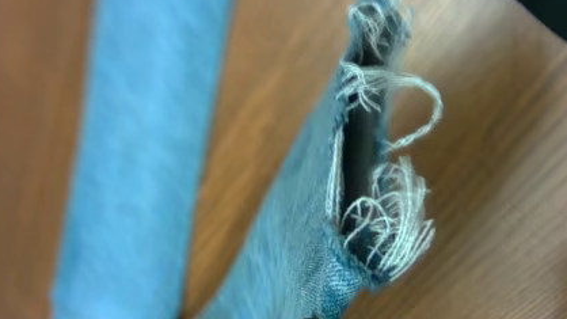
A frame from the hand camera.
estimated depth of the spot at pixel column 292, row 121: 39.2 cm
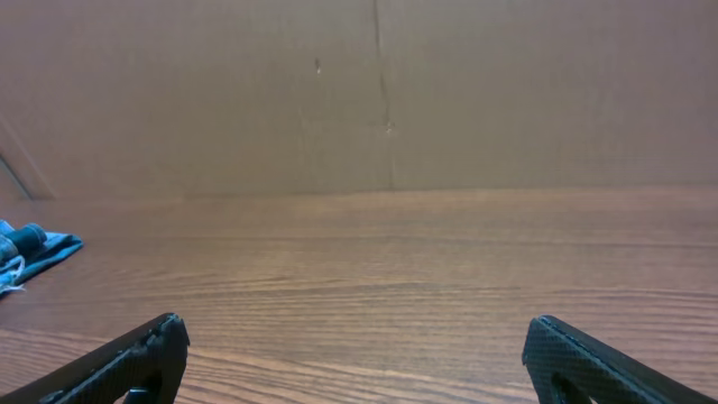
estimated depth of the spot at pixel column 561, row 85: 51.0 cm
